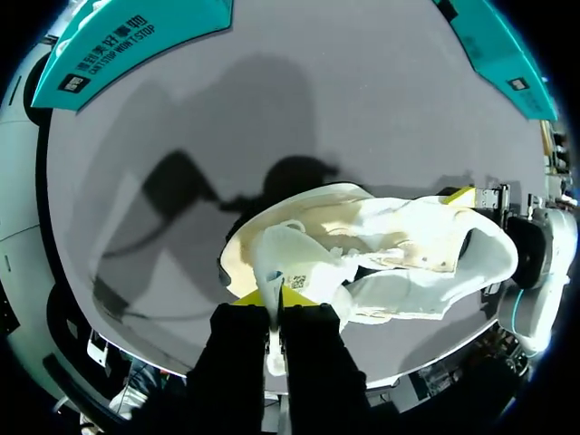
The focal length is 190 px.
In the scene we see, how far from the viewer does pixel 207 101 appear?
0.168 meters

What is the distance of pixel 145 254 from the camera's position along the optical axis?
213 millimetres

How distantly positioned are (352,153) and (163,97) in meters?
0.230

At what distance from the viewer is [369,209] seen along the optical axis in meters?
0.160

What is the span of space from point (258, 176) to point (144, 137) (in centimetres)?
16.1

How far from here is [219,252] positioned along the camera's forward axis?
8.02 inches

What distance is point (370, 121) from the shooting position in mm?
165

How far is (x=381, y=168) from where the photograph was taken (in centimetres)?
17.5

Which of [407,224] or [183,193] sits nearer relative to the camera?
[407,224]

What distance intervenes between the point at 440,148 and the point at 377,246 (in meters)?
0.152

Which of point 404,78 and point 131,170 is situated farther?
point 131,170

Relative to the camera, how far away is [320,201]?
0.526 feet

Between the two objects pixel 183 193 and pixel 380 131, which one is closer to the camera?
pixel 380 131

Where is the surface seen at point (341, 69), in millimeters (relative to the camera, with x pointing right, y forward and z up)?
(61, 154, 158)

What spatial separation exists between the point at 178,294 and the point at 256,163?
0.204 m

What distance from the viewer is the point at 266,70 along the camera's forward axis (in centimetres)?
15.9

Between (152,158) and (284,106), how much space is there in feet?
0.535

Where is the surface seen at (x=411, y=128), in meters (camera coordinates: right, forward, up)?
(0.143, 0.162, 0.099)

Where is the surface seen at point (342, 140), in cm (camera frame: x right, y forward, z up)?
(5.7, 17.2, 7.5)

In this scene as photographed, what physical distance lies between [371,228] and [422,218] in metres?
0.066

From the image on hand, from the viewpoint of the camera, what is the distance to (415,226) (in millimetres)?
163
